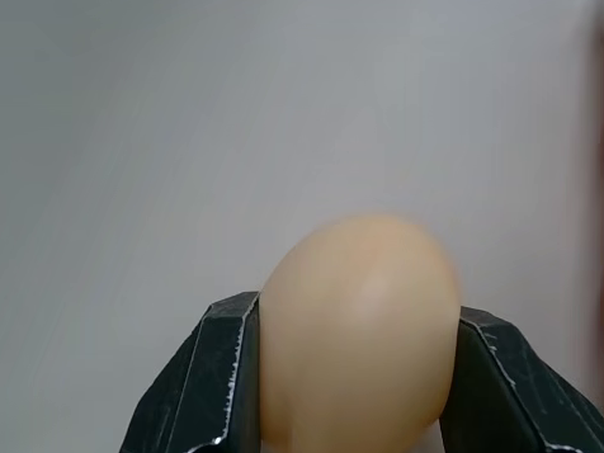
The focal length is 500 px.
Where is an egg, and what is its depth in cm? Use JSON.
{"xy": [359, 305], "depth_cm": 7.7}
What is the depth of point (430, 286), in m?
0.082
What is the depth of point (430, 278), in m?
0.083
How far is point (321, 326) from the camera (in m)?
0.077
